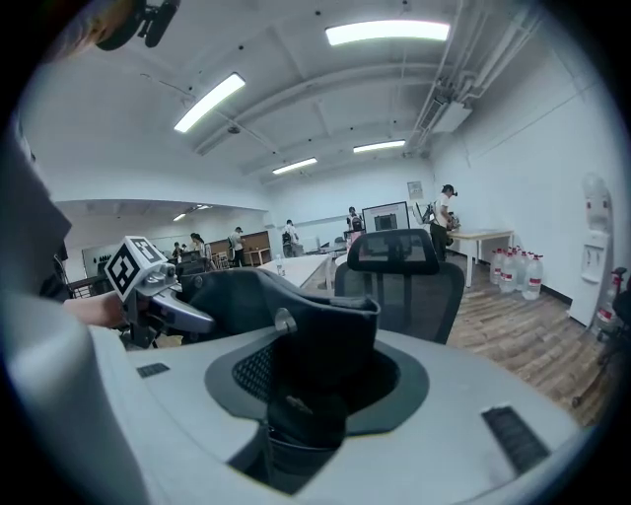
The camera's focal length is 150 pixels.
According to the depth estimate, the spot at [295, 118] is 258 centimeters from the camera.
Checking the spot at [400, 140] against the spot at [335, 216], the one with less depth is the spot at [400, 140].
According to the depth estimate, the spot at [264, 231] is 550 centimeters from the camera.
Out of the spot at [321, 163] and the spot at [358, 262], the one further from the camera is the spot at [321, 163].
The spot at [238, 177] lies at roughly 404 centimeters from the camera.
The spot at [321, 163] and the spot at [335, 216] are 178 centimeters apart.
